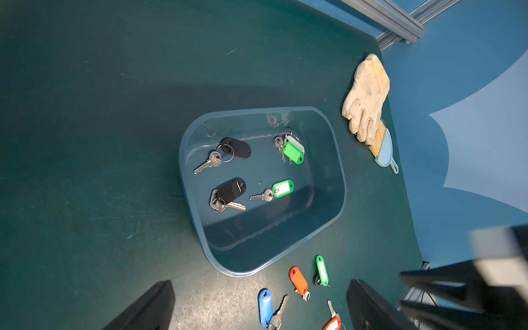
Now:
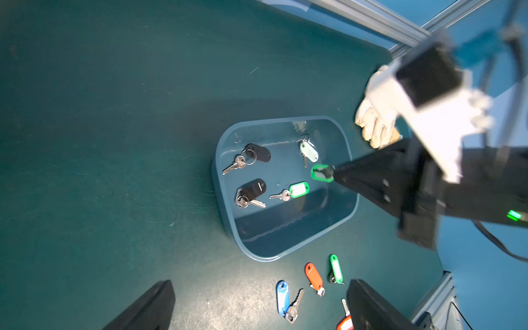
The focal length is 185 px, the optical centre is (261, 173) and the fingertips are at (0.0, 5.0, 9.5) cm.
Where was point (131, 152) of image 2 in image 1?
[71, 149]
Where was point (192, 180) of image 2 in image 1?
[156, 182]
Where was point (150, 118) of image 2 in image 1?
[97, 106]
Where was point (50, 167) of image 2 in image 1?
out of view
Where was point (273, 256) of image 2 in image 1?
[253, 270]
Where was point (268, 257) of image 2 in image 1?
[246, 272]
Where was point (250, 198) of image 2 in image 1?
[227, 200]
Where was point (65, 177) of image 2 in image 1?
out of view
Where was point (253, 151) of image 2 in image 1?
[230, 146]
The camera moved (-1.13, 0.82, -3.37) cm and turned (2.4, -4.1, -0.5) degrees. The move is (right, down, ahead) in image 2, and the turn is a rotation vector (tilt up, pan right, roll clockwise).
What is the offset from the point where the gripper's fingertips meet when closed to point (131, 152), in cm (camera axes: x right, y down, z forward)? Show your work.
Same point in image 1: (71, 149)
Lens distortion: small
Corrected for the turn = (71, 149) rotated by (-2.4, 4.1, 0.5) degrees = (97, 157)
Disparity in x = 97 − 131 = -34 px
Pixels from centre = 97 − 261 = -164 px
Depth = (focal length × move right − pixels from centre × move ahead) ÷ disparity = (185 × (-1.13) − (-164) × (-3.37)) ÷ (-34) = (-209.05 − 552.68) ÷ (-34) = -761.73 ÷ (-34) = 22.4 cm
Right of the camera ≈ -15.8 cm
Down from the camera ≈ -2.4 cm
Offset = (right, down, depth) − fingertips = (-15.8, -2.4, 22.4) − (0.0, 5.0, 9.5) = (-15.8, -7.4, 12.9) cm
Would the fingertips close on that exact spot? no
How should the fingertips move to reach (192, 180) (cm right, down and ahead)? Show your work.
Same point in image 1: (156, 182)
Lens distortion: small
Corrected for the turn = (156, 182) rotated by (-2.4, 4.1, 0.5) degrees = (172, 188)
Disparity in x = 172 − 192 = -20 px
Pixels from centre = 172 − 261 = -89 px
Depth = (focal length × move right − pixels from centre × move ahead) ÷ disparity = (185 × (-1.13) − (-89) × (-3.37)) ÷ (-20) = (-209.05 − 299.93) ÷ (-20) = -508.98 ÷ (-20) = 25.4 cm
Right of the camera = (x − centre x) × depth ÷ focal length = (192 − 261) × 25.4 ÷ 185 = -9.5 cm
Down from the camera = (y − centre y) × depth ÷ focal length = (180 − 173) × 25.4 ÷ 185 = 1.0 cm
Offset = (right, down, depth) − fingertips = (-9.5, 1.0, 25.4) − (0.0, 5.0, 9.5) = (-9.5, -4.0, 15.9) cm
Would the fingertips close on that exact spot? no
